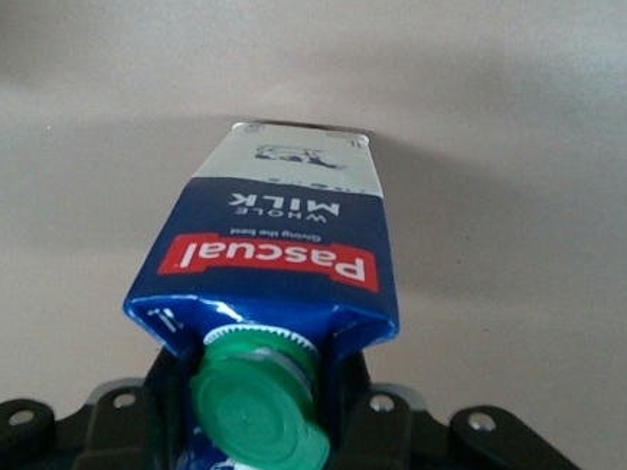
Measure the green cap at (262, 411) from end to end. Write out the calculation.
Physical size ~ 3.0 cm
Edge pixels: (241, 462), (292, 341)
Size in pixels = sqrt((292 - 241)**2 + (462 - 341)**2) = 131 px
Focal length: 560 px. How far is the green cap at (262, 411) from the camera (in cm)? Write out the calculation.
Distance = focal length * physical size / size in pixels = 560 * 3.0 / 131 = 12.8 cm
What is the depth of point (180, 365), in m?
0.136
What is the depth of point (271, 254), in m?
0.151
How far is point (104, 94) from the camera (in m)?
0.338
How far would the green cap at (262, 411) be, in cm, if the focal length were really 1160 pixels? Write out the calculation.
Distance = focal length * physical size / size in pixels = 1160 * 3.0 / 131 = 26.6 cm
